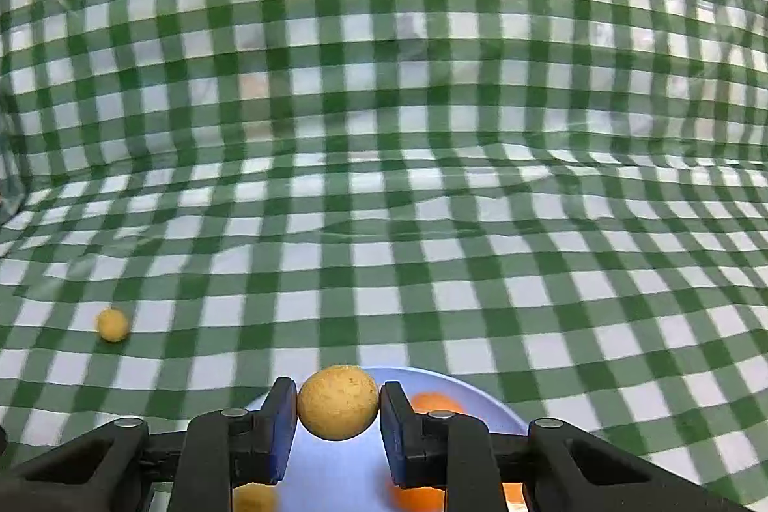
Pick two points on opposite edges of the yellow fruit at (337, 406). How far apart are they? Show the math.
Physical size ≈ 2.2 cm
Edge pixels: (337, 365), (337, 440)
Size in pixels = 440 − 365 = 75 px
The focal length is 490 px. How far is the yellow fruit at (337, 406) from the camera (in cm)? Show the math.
Distance from the camera = focal length × physical size / size in pixels = 490 × 2.2 / 75 = 14.4 cm
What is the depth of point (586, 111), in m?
0.534
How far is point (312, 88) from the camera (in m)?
0.534
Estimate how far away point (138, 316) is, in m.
0.383
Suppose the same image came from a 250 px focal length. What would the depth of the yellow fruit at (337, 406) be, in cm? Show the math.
Distance from the camera = focal length × physical size / size in pixels = 250 × 2.2 / 75 = 7.3 cm
